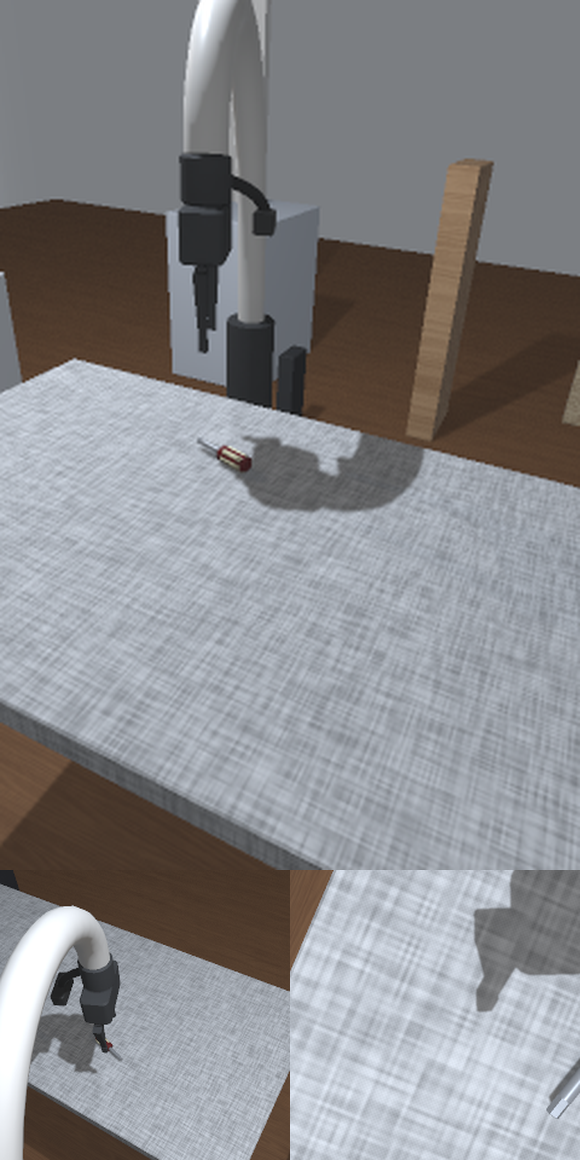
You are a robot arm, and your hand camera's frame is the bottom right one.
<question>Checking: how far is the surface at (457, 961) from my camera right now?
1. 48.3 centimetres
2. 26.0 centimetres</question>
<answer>2</answer>
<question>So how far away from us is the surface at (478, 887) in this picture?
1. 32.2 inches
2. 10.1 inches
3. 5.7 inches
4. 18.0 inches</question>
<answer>2</answer>
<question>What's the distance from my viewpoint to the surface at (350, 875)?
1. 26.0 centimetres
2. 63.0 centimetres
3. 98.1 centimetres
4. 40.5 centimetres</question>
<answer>1</answer>
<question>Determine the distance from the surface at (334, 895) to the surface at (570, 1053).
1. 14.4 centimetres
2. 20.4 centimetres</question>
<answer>1</answer>
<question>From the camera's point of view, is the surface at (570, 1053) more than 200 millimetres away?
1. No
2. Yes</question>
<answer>2</answer>
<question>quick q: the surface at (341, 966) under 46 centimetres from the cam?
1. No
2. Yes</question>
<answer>2</answer>
